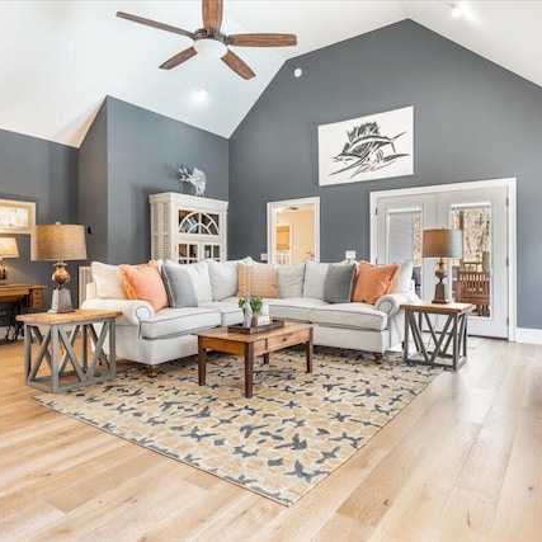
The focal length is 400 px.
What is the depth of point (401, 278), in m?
4.41
